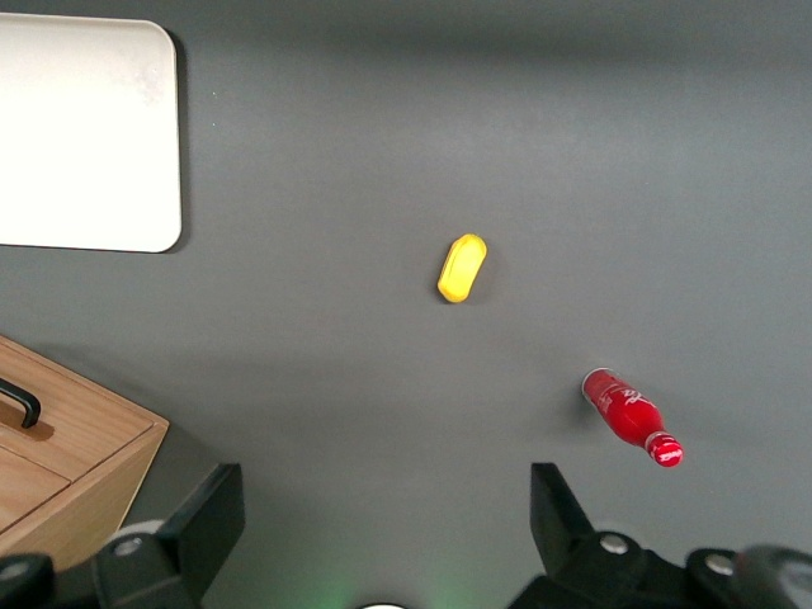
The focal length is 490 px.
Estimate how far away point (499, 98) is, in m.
0.578
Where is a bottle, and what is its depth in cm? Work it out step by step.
Position in the image: (629, 412)
Endpoints: (617, 434), (650, 402)
Apparent span = sqrt((650 - 617)^2 + (434 - 402)^2) = 46 px
Actual span ≈ 4.8 cm
Distance from the camera = focal length * actual span / apparent span = 490 * 4.8 / 46 = 51.1 cm
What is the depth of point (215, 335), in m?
0.632
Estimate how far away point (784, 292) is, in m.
0.615
